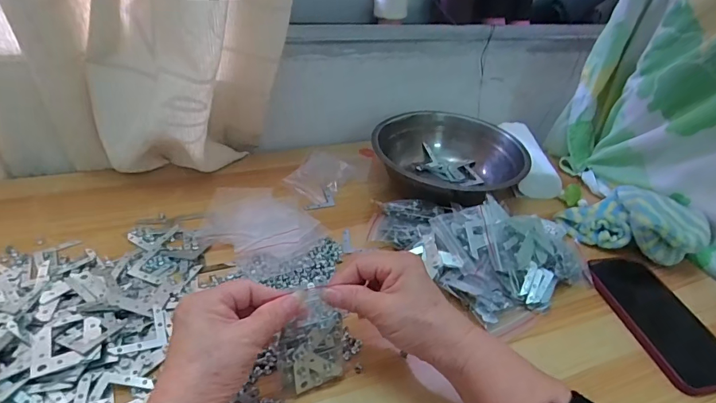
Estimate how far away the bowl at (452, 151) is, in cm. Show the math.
Endpoints: (371, 141), (531, 168)
Physical size ≈ 23.4 cm
Size in pixels = √((531 - 371)² + (168 - 141)²) = 162 px
Focal length ≈ 420 px
Depth = focal length × physical size / size in pixels = 420 × 23.4 / 162 = 60.7 cm
